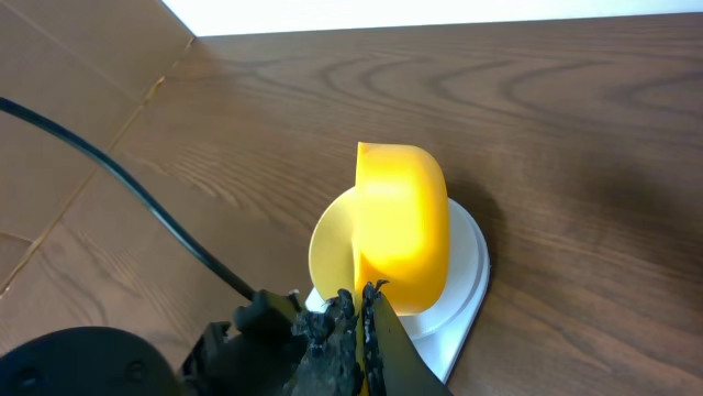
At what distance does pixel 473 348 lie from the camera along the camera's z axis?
0.298m

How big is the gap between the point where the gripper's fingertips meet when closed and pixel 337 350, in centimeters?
2.6

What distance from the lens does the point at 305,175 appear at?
0.486 meters

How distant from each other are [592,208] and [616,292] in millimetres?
72

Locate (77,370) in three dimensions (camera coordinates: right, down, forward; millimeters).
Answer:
(-81, 52, 106)

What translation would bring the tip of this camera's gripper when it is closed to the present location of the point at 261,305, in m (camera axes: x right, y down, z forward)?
(-0.044, 0.022, 0.089)

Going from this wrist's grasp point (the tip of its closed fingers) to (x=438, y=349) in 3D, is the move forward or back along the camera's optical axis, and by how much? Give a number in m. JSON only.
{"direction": "forward", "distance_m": 0.194}

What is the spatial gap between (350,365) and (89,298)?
688 mm

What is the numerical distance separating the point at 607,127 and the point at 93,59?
936mm

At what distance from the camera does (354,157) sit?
18.12 inches

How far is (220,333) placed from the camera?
0.213 meters

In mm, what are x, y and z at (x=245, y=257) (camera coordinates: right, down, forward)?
(-134, 81, 466)

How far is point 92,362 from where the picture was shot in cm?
11.0

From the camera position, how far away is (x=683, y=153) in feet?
0.965

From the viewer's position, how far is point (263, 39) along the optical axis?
730mm

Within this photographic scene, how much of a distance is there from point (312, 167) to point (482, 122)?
223 mm

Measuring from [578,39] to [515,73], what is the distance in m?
0.072

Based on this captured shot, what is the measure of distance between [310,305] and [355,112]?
10.62 inches

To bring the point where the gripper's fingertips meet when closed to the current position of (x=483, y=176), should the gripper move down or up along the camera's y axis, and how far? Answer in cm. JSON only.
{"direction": "up", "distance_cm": 5.5}

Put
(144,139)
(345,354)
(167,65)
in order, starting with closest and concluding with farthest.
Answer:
(345,354) < (144,139) < (167,65)

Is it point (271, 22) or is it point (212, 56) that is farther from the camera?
point (212, 56)

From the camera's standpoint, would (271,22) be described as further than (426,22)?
Yes

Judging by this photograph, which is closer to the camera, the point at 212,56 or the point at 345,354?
the point at 345,354

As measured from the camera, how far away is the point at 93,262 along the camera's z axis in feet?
2.072

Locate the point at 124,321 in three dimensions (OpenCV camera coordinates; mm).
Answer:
(-327, 184, 517)

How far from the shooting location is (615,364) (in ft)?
0.828

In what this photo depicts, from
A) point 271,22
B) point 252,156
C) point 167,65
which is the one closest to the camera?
point 252,156
